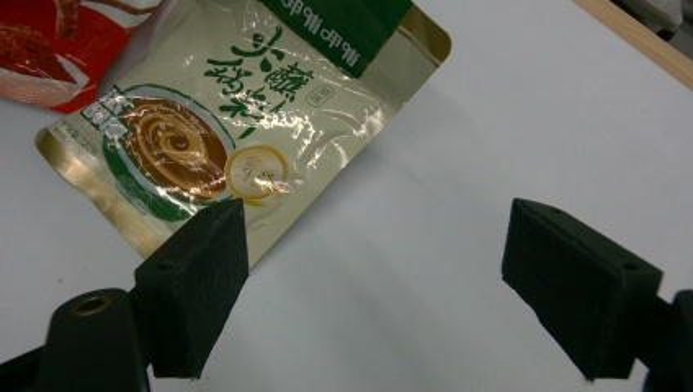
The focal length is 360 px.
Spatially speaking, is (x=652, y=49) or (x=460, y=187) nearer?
(x=460, y=187)

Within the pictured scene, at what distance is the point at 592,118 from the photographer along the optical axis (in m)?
0.255

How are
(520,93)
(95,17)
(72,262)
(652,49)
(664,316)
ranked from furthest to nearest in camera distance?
(652,49), (520,93), (95,17), (72,262), (664,316)

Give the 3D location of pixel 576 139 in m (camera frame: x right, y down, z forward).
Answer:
(0.159, -0.039, 0.243)

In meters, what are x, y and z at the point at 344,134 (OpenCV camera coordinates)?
(-0.001, -0.035, 0.207)

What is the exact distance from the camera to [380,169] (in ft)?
0.670

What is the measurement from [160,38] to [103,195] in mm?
108

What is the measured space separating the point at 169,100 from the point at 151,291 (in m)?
0.147

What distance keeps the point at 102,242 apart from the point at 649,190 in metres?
0.322

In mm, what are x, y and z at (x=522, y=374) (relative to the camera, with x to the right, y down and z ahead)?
(84, 85, 168)

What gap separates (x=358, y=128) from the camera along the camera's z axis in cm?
21.2

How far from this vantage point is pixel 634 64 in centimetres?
29.3

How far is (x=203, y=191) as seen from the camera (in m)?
0.168

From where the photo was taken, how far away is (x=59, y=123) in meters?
0.170

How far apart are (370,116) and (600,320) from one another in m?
0.169

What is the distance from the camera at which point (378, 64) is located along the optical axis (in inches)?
8.31

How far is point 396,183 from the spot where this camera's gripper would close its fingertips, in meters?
0.093

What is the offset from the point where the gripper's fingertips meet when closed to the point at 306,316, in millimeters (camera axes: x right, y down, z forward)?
(-27, 49, 50)

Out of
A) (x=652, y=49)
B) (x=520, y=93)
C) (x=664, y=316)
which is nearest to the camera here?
(x=664, y=316)

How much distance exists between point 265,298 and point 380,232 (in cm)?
6.6

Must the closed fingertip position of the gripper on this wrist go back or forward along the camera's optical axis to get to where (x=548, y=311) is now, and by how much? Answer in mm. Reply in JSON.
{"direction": "back", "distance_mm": 30}

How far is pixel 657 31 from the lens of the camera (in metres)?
1.392

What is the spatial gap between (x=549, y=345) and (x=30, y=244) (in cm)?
24.7

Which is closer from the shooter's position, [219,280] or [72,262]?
[219,280]

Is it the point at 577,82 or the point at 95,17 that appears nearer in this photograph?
the point at 95,17

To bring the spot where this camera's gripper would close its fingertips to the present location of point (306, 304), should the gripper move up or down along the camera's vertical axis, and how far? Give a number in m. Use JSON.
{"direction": "down", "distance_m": 0.044}

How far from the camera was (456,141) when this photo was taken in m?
0.223
